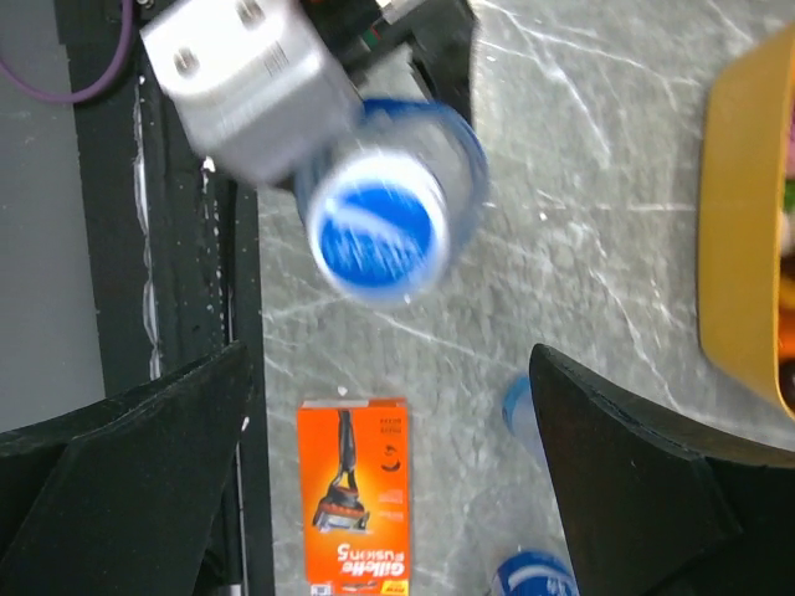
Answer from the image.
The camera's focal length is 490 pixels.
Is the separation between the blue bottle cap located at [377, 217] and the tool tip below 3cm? No.
